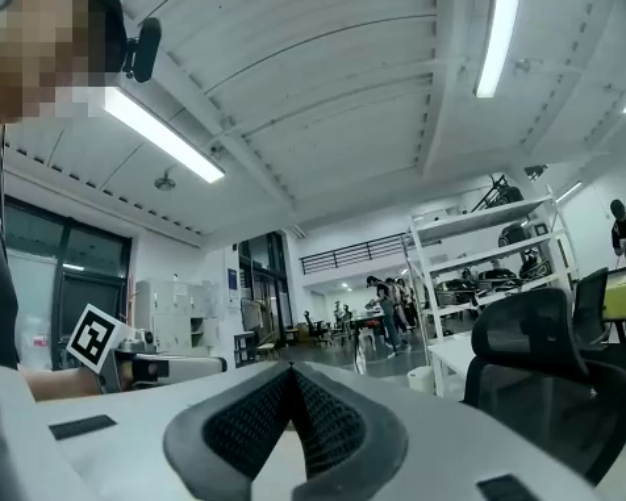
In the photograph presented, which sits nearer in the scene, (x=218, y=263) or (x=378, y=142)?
(x=378, y=142)

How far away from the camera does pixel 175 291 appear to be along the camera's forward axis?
2.219 m

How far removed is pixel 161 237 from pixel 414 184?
12.871 feet

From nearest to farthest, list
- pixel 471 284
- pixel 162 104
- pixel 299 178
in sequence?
pixel 162 104 → pixel 471 284 → pixel 299 178

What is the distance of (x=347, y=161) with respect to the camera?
7.899 feet

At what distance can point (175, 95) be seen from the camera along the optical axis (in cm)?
100.9

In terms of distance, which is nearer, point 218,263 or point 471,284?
point 471,284

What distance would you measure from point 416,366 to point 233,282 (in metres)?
3.768

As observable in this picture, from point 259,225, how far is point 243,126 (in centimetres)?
169.5

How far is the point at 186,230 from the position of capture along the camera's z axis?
3.066 m

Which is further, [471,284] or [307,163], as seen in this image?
[307,163]

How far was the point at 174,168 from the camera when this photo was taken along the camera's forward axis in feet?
6.050

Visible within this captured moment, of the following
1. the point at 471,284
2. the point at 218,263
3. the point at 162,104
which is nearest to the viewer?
the point at 162,104

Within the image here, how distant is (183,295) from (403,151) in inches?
136.46

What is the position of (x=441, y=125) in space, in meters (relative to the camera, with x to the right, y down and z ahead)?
(1.323, -1.277, 1.717)

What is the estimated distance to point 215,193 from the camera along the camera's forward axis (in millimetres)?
2449

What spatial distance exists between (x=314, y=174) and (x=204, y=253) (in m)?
2.578

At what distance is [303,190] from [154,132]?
79.44 inches

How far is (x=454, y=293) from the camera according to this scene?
5.753ft

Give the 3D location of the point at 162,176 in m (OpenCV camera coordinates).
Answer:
(-1.726, -0.900, 1.888)

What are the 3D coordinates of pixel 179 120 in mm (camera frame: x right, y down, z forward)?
(-1139, -1186, 1373)

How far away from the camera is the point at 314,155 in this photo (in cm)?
223.3

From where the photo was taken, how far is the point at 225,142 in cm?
153.9
